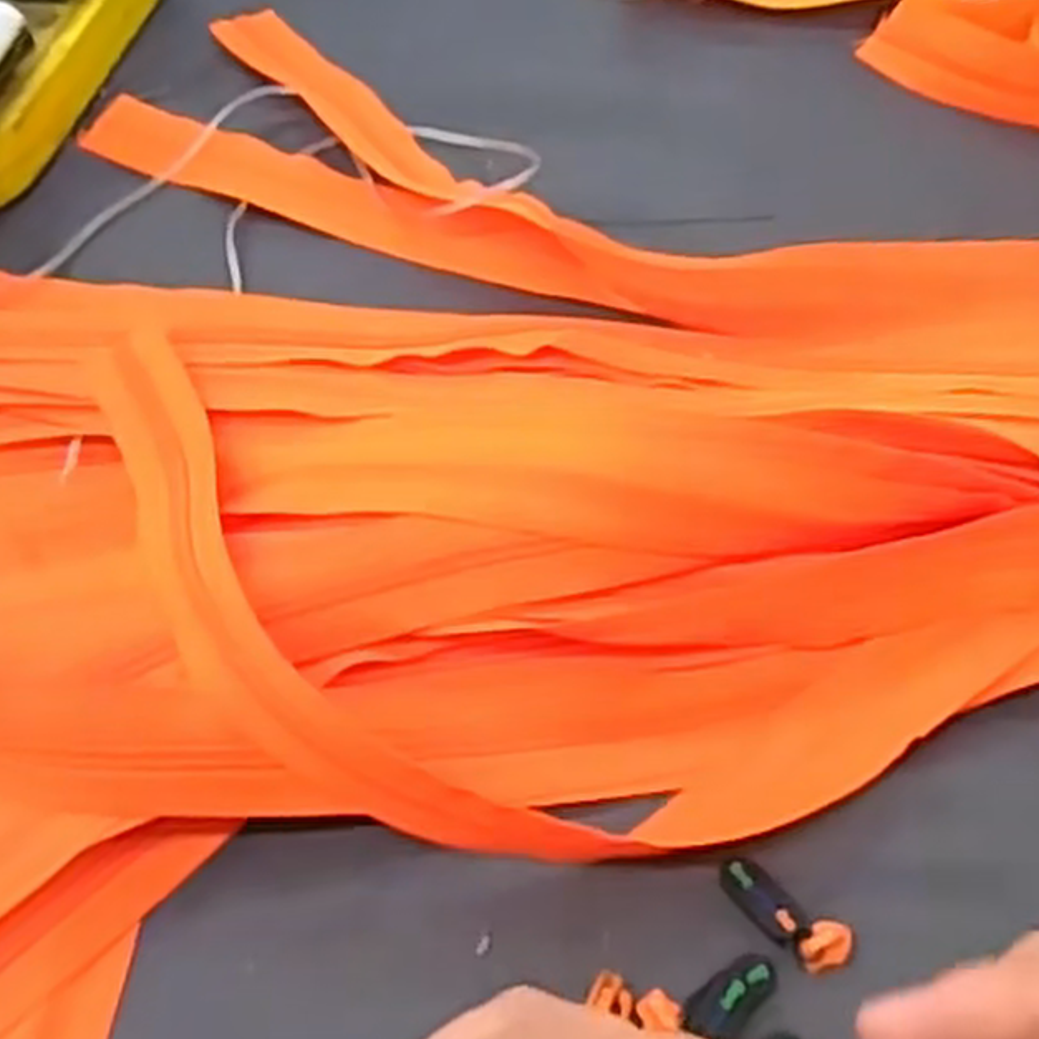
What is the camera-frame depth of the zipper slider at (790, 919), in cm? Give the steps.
Edge pixels: (718, 870), (849, 961)
Real size across the line of sight ≈ 4.2 cm
Size in pixels = sqrt((849 - 718)^2 + (961 - 870)^2) = 160 px
Focal length ≈ 1270 px
Distance from the camera = focal length * real size / size in pixels = 1270 * 4.2 / 160 = 33.3 cm
